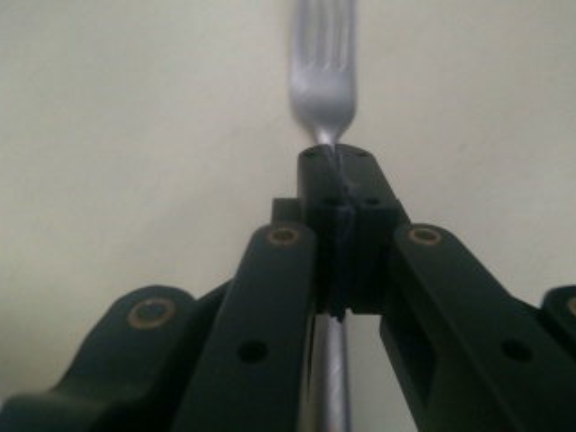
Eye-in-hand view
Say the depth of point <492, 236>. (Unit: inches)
5.5 inches.

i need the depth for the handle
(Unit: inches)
4.2 inches or so.

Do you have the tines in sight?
yes

